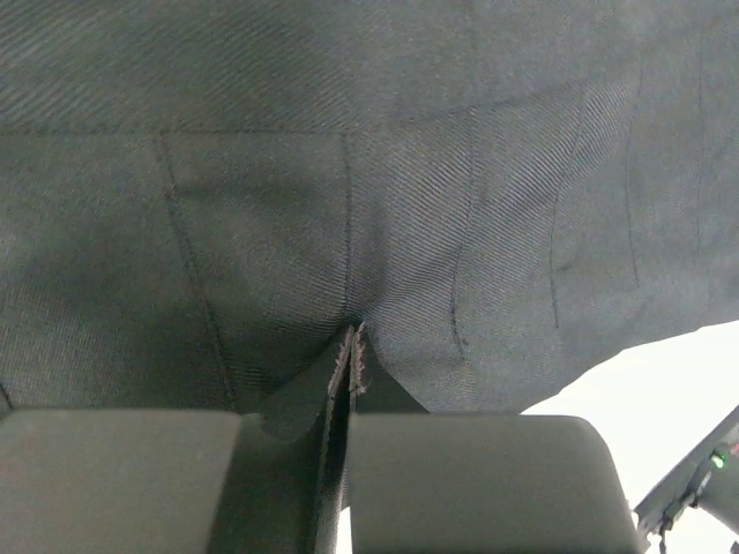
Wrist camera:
I want the one farther from the camera, the spot at (157, 104) or the spot at (456, 391).
The spot at (456, 391) is more distant.
Which one is less deep in the scene, the spot at (180, 196) or the spot at (641, 110)?
The spot at (180, 196), by the look of it.
From where the camera is, is the spot at (671, 225) the more distant one compared to the spot at (125, 403)? Return a boolean.
true
the depth at the spot at (469, 284)? I need it in mm.
It's 159mm away.
Tell me how far it is between the spot at (469, 284) and the spot at (456, 391). I need it in mm.
Close to 42mm.
